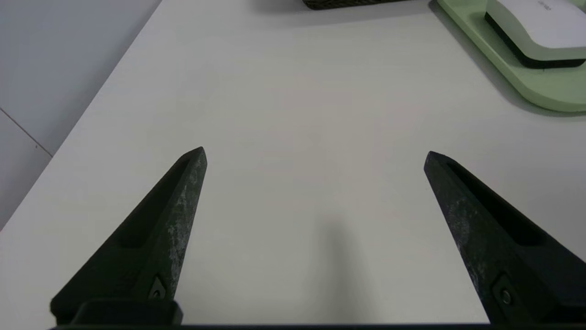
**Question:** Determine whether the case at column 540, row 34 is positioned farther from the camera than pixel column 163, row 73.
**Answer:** no

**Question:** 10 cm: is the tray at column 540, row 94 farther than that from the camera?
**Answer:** yes

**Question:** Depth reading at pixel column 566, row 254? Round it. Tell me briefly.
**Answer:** About 7 cm from the camera.

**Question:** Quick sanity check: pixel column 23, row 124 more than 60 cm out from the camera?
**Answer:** no

